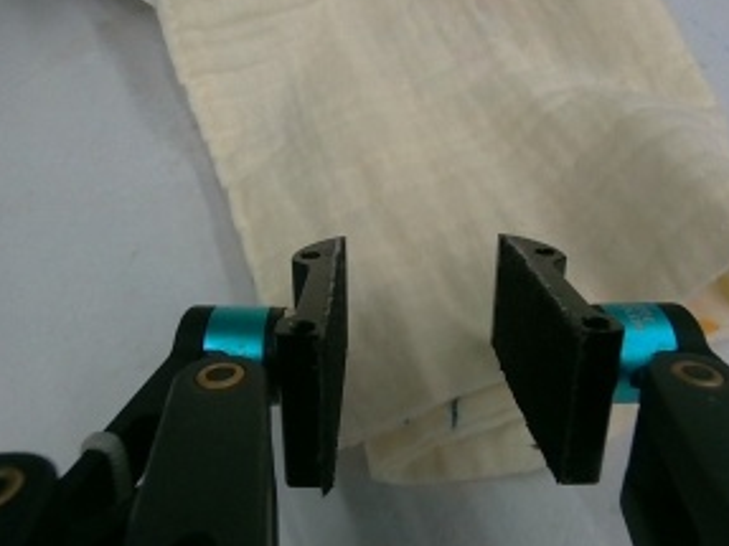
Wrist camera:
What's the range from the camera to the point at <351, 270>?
11.9 centimetres

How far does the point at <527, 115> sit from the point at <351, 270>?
5.9 centimetres

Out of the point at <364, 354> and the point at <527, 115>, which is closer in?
the point at <364, 354>

